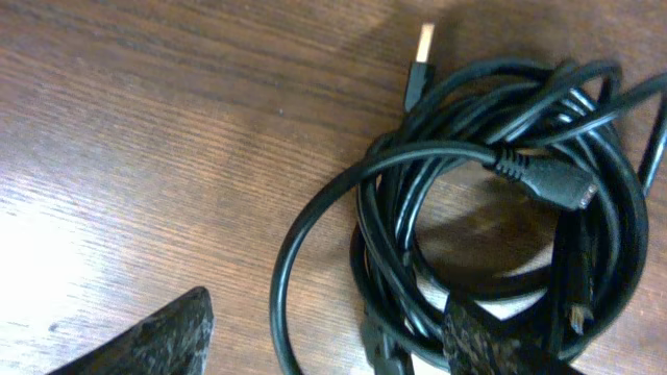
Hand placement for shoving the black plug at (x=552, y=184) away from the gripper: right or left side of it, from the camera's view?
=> left
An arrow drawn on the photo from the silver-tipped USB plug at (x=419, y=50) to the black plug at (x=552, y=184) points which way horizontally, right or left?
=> right
